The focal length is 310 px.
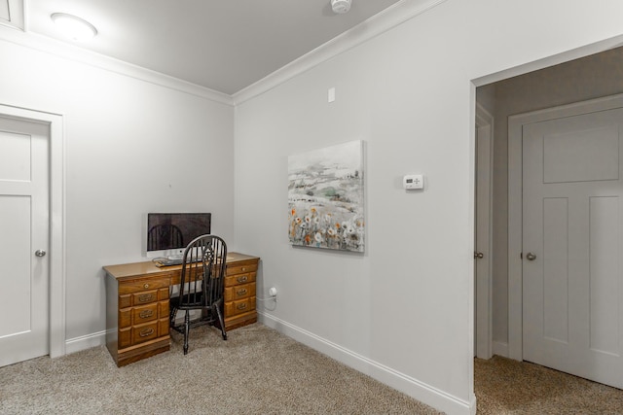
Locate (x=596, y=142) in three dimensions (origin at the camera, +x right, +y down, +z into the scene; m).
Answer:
(2.06, -0.47, 2.24)

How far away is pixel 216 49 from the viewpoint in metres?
2.67

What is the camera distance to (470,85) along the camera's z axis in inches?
71.7

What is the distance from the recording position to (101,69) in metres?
2.82

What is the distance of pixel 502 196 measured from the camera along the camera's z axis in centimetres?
269

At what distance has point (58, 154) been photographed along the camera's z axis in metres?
2.60

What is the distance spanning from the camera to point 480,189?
2.67m

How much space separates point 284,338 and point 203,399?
103 centimetres

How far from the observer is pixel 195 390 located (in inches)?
83.4

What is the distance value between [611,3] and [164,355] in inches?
140

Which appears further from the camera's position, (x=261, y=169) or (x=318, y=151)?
(x=261, y=169)

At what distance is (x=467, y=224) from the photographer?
1.82m

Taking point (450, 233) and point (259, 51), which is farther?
point (259, 51)

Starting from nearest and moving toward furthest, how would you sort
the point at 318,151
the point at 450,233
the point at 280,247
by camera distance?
the point at 450,233, the point at 318,151, the point at 280,247

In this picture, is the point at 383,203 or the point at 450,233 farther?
the point at 383,203

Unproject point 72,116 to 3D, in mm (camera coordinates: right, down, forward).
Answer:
(-2056, -787, 2672)

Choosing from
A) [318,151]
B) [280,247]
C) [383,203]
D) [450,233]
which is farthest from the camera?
[280,247]

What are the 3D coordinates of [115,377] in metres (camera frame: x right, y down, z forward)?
(-1.43, 1.24, 2.27)

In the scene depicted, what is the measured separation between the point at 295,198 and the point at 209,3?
1.63 meters

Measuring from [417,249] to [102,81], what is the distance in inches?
121

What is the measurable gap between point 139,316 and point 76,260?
0.80 meters

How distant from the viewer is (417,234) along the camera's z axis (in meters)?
2.05

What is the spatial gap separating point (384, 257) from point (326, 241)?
0.55m
